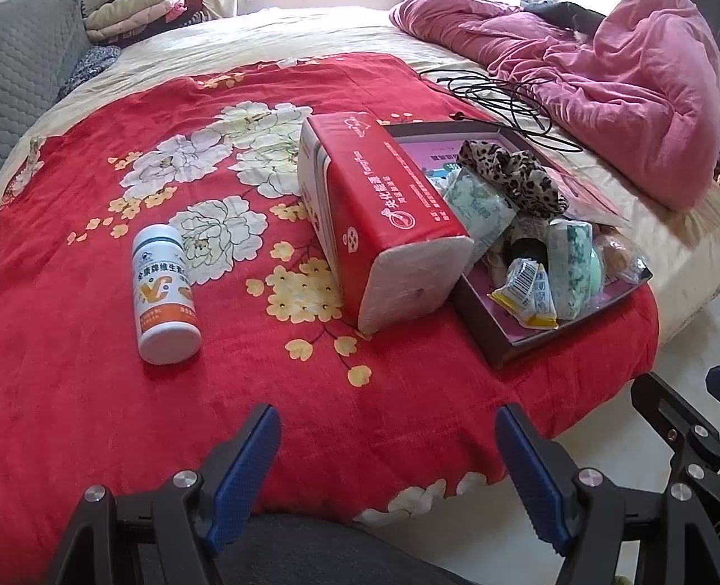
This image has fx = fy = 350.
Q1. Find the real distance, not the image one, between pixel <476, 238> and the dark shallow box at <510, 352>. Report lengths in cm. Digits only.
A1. 9.1

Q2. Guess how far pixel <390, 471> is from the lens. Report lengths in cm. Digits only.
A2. 20.0

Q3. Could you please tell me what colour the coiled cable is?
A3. The coiled cable is black.

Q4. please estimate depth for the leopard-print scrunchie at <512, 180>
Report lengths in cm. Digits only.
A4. 22.7

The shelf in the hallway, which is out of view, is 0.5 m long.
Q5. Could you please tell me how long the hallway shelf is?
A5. It is 0.5 m long.

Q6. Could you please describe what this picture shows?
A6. A gripper is held over a bed with a floral cover, on which there are a bottle, a tissue pack, a shallow box of small items, a cable and a bunched-up quilt.

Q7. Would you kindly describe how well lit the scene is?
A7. The scene is brightly lit, especially towards the back.

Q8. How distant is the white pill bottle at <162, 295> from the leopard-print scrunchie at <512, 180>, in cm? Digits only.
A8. 26.5

